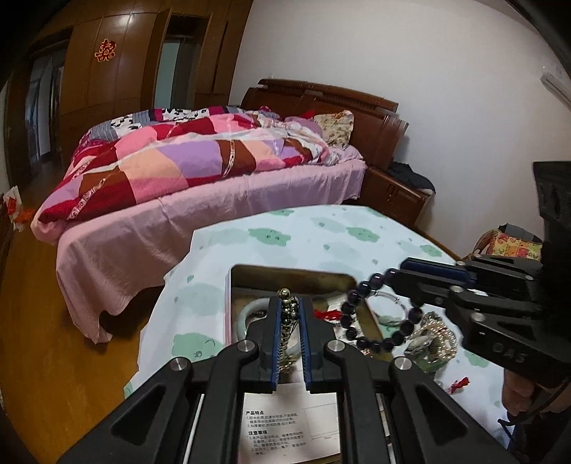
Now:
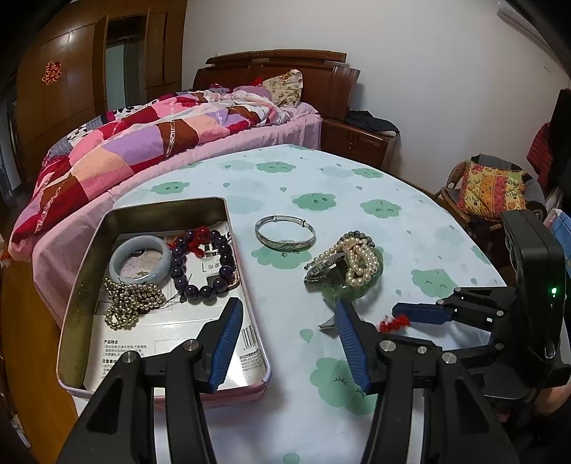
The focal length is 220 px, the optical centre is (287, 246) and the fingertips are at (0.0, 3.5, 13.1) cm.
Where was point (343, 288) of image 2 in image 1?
[435, 362]
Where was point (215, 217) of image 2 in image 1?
[340, 288]
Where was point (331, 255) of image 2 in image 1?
[424, 335]
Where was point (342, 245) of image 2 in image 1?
[429, 327]
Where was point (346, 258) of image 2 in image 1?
[437, 340]
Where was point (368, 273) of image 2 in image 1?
[454, 352]
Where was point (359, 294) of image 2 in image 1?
[441, 366]
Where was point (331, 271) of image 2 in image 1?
[426, 348]
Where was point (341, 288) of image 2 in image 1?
[434, 362]
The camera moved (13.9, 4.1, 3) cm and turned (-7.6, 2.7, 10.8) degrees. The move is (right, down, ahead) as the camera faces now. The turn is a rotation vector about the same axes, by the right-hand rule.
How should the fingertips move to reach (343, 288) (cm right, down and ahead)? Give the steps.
Same point in image 1: (435, 362)
Lens distortion: too large to triangulate
Estimated depth ≈ 18.1 cm
Right of the camera ≈ 4.7 cm
Down from the camera ≈ 3.6 cm
From the fingertips = (right, down, depth) - fingertips = (4.7, 3.6, 18.1) - (0.0, 3.5, 13.1) = (4.7, 0.1, 5.0) cm
Would the fingertips close on that exact spot? no
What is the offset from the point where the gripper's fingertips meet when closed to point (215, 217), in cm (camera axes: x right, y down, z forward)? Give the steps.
Same point in image 1: (340, 288)
Lens distortion: small
With the camera's turn undone = (340, 288) rotated by (7.6, -2.7, -10.8) degrees = (333, 249)
Parallax in x = 333 - 215 = 118 px
Pixels from centre = 333 - 287 = 46 px
Depth = (focal length · move right - pixels from centre · move ahead) / parallax = (220 · 13.9 - 46 · 3) / 118 = (3058 - 138) / 118 = 2920 / 118 = 24.7 cm
Right of the camera ≈ -8.5 cm
Down from the camera ≈ -3.4 cm
From the fingertips = (right, down, depth) - fingertips = (-8.5, -3.4, 24.7) - (0.0, 3.5, 13.1) = (-8.5, -6.9, 11.6) cm
Would the fingertips close on that exact spot? no
